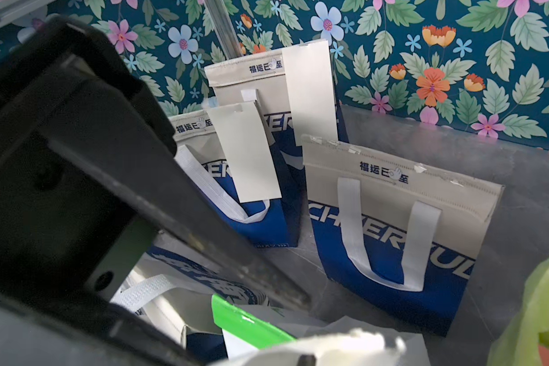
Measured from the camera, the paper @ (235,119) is 40.5 cm away.
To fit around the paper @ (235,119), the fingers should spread 6.5 cm.
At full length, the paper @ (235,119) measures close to 13.7 cm.
